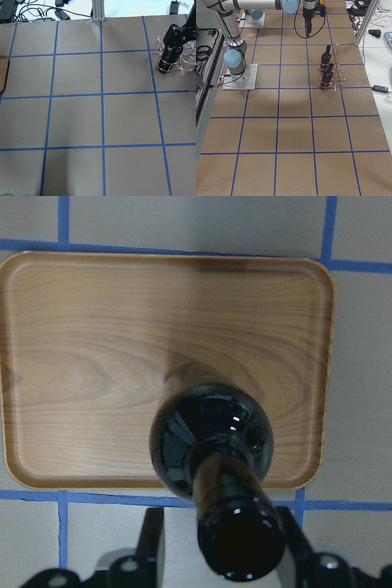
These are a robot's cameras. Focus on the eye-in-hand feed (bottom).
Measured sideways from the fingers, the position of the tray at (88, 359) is 11 cm to the left.
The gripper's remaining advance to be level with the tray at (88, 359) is 21 cm.
